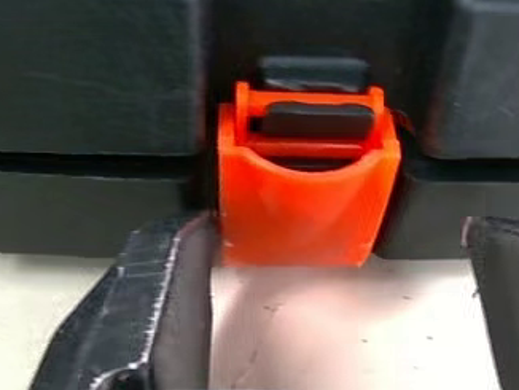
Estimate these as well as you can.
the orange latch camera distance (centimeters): 9
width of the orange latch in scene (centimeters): 3
